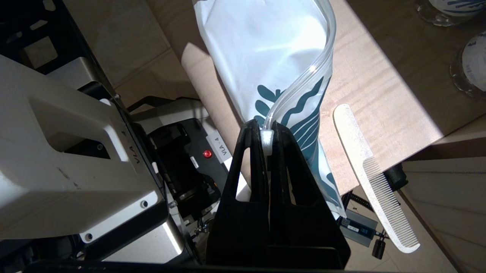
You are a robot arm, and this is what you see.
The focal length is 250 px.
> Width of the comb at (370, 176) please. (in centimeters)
3 centimeters, roughly.
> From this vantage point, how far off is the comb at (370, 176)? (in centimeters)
Its depth is about 26 centimeters.
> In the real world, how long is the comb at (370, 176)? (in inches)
My estimate is 7 inches.
